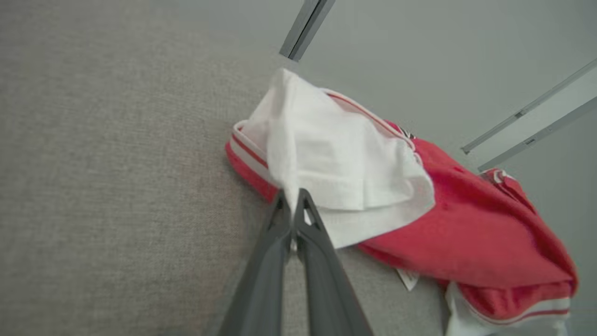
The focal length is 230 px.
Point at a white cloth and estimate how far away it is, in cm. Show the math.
Pixel: (336, 157)
Endpoints: (263, 99), (407, 224)
Apparent size = √((407 − 263)² + (224 − 99)²) = 191 px
Physical size ≈ 11.3 cm
Depth = focal length × physical size / apparent size = 230 × 11.3 / 191 = 13.6 cm
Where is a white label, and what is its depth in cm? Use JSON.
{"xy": [409, 280], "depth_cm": 18.5}
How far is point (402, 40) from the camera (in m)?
0.62
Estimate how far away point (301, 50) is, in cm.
60.8
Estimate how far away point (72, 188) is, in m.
0.10
